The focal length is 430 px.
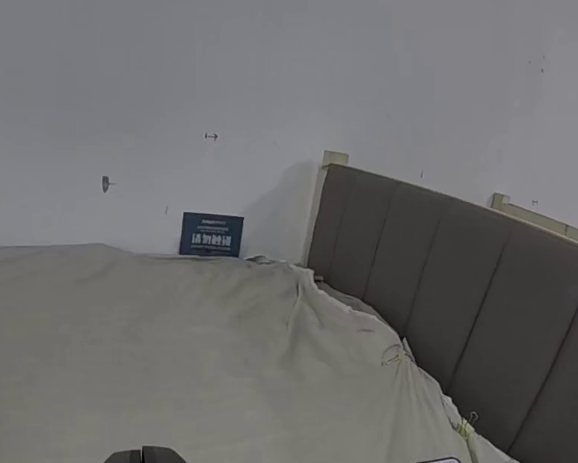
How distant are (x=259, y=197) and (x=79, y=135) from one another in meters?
0.53

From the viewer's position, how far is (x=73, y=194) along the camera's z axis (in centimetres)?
101.2

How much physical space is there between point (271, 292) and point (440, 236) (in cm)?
38.5

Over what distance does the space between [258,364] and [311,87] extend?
0.85 meters

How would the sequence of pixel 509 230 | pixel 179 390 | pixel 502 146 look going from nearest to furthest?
pixel 179 390
pixel 509 230
pixel 502 146

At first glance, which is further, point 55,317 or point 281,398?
point 55,317

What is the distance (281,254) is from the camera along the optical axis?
130.4 centimetres

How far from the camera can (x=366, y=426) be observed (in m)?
0.54

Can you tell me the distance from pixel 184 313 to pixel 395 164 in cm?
91.6

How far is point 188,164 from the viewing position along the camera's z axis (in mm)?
1124

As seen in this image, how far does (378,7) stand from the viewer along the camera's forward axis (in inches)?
48.73

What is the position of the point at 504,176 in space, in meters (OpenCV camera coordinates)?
(0.887, -0.226, 1.628)

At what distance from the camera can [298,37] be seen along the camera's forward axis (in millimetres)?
1162

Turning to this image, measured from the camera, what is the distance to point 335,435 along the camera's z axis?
20.20 inches

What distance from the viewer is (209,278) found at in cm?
97.1

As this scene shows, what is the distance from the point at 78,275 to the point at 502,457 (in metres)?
0.85

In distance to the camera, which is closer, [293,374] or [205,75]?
[293,374]

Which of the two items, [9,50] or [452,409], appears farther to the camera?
[9,50]

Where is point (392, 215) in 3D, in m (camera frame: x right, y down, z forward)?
(0.219, -0.034, 0.889)

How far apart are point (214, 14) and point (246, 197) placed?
51.9 centimetres

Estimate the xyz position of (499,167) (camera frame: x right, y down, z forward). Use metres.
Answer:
(0.856, -0.256, 1.605)

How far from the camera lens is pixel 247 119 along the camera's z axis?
1160mm

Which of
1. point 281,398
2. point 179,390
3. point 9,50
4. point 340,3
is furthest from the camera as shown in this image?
point 340,3
